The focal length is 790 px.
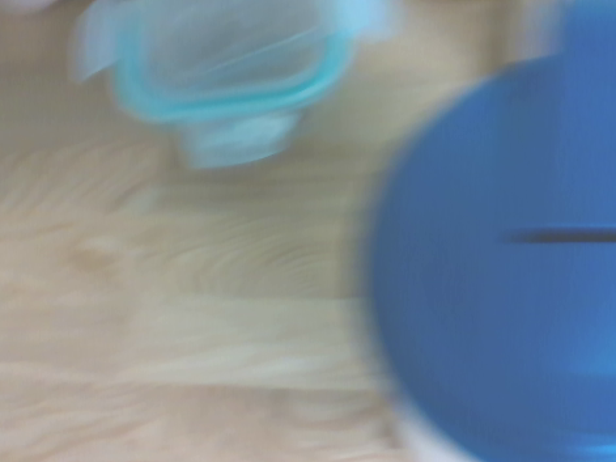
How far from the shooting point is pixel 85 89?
50.8 centimetres

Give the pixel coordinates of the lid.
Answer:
[557,325]

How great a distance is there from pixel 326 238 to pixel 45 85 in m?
0.21

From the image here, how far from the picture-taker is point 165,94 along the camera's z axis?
0.45 metres

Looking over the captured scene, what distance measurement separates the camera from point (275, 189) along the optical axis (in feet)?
1.53

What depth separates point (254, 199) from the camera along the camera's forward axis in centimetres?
46.8

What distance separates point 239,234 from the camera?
18.31 inches

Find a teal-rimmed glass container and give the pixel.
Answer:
(232, 46)

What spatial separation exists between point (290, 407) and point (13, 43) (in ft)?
0.98

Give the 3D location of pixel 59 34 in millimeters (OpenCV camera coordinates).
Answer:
(-162, -128, 522)

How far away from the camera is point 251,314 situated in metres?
0.45

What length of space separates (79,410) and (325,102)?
224mm

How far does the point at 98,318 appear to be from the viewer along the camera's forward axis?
459mm

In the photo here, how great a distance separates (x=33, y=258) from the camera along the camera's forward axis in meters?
0.47

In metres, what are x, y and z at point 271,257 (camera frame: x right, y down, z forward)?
(-0.021, 0.015, 0.456)

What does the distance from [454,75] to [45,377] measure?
0.950 ft
